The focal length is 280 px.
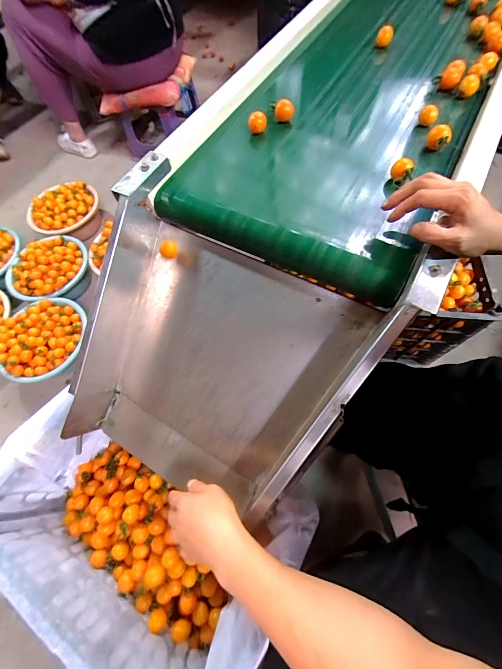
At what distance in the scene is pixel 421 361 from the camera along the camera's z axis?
0.796 metres

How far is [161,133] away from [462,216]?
4.906 ft

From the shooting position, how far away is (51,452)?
52.5cm

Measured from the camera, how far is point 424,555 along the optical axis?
33.2 cm

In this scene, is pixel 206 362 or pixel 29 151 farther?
pixel 29 151

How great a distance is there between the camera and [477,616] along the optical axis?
0.920 feet

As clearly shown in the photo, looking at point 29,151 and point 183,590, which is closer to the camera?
point 183,590

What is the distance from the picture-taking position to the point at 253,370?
1.374 ft

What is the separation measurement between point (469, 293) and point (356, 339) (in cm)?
40.8

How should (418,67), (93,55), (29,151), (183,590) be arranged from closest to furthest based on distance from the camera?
(183,590)
(418,67)
(93,55)
(29,151)

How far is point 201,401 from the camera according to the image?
17.64 inches

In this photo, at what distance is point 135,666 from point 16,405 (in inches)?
29.17

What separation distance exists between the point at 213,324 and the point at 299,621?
1.148 feet

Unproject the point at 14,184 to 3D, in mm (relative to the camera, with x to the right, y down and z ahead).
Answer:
(-1039, -658, 1225)

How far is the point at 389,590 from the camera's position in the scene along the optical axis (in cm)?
30.5

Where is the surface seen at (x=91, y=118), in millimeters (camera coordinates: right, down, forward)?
(-818, -1103, 1424)

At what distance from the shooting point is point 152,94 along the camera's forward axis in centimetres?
98.4

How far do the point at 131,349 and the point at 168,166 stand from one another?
31.2 centimetres

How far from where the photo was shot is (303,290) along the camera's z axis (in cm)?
42.4

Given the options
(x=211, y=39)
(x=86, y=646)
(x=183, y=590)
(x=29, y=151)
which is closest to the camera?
(x=86, y=646)

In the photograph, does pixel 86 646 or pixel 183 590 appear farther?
pixel 183 590

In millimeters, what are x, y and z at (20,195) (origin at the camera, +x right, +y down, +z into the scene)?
(-1016, -613, 1228)

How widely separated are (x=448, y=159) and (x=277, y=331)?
39.0 centimetres
